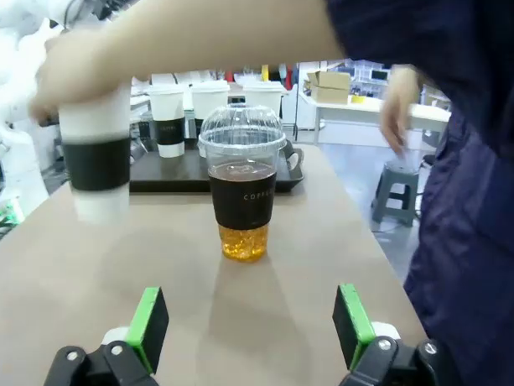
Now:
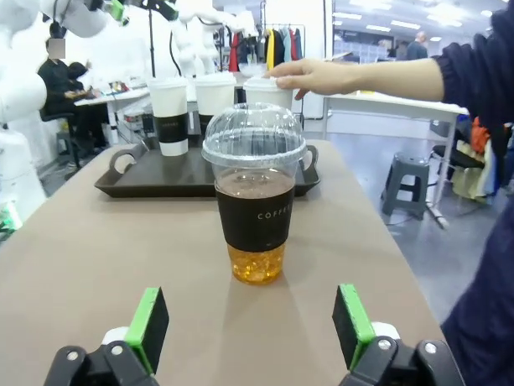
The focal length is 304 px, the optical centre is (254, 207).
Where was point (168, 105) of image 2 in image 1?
[167, 110]
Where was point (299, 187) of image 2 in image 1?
[285, 183]
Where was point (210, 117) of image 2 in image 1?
[205, 121]
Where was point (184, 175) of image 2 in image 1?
[180, 173]
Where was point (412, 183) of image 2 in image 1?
[401, 191]
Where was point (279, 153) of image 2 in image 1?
[262, 142]
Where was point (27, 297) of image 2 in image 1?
[35, 274]
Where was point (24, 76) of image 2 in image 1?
[31, 79]
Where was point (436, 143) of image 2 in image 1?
[427, 153]
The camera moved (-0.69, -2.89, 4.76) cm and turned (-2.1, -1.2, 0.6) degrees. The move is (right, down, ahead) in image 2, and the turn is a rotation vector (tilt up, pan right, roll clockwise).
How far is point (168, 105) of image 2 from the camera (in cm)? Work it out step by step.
Same point in image 1: (167, 110)
Lens distortion: too large to triangulate
Depth by eye: about 58.4 cm
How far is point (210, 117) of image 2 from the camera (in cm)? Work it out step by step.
Same point in image 1: (205, 121)
Lens distortion: small
Corrected for the turn = (205, 121) rotated by (2.1, 1.2, -0.6) degrees = (210, 110)
Shift in y = 110 - 117 = -7 px, too small to triangulate
Depth by eye: about 59.4 cm
